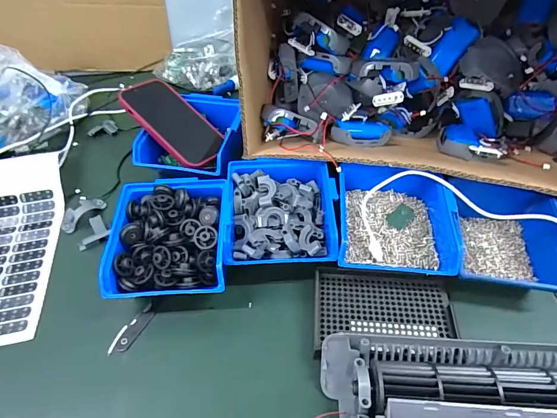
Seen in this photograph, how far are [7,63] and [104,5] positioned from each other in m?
0.383

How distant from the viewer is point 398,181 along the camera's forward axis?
0.448 metres

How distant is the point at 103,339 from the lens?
368 millimetres

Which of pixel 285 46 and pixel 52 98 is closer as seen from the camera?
pixel 285 46

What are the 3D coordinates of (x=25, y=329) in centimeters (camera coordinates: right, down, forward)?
(-26.1, 12.5, 37.9)

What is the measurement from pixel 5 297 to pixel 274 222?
1.005 ft

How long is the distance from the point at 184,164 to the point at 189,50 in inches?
12.17

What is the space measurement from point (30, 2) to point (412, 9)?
67.2cm

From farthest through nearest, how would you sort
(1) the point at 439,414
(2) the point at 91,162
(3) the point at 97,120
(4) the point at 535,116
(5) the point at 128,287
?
(3) the point at 97,120 > (2) the point at 91,162 > (4) the point at 535,116 > (5) the point at 128,287 > (1) the point at 439,414

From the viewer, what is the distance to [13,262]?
434 millimetres

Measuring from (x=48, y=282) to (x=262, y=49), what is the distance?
1.200 feet

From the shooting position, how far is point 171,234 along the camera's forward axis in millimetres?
379

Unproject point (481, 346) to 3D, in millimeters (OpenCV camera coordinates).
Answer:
(176, 119, 317)

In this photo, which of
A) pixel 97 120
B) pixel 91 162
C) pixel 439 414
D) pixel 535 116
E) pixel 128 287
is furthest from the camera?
pixel 97 120

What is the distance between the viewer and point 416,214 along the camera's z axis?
0.430 m

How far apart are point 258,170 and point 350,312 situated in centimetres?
19.0

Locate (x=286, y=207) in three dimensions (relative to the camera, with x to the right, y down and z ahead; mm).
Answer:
(9, -2, 421)

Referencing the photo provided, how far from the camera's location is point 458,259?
1.164 ft

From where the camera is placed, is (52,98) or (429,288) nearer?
(429,288)

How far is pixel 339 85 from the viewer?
1.660ft

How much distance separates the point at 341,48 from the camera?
1.554 feet

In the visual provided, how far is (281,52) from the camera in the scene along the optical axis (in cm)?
47.2

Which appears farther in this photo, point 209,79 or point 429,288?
point 209,79
